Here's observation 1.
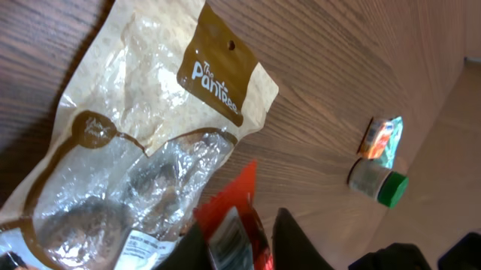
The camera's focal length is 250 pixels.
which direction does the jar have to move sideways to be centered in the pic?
left
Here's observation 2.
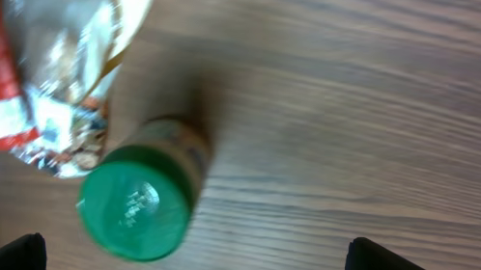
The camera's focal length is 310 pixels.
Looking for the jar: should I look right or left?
left
